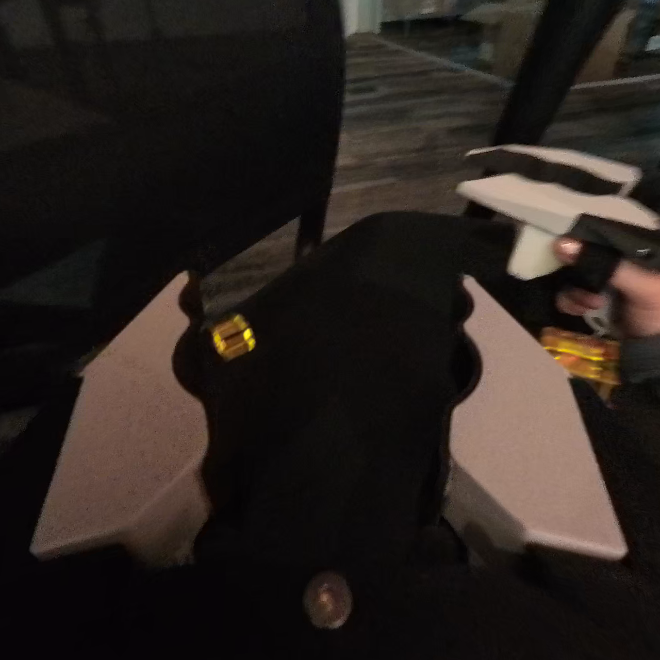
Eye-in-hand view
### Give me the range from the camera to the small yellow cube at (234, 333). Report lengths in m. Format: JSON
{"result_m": 0.329}

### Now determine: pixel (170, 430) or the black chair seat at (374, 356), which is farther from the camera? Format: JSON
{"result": "black chair seat at (374, 356)"}

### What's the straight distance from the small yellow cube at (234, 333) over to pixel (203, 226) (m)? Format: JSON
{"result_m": 0.103}

